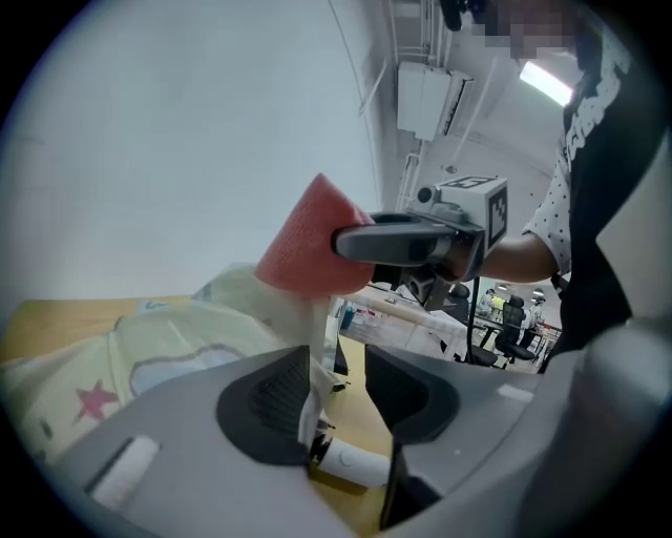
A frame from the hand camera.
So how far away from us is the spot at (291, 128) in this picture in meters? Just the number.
0.466
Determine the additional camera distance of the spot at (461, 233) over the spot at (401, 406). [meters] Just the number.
0.057
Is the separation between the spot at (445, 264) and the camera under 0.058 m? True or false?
false
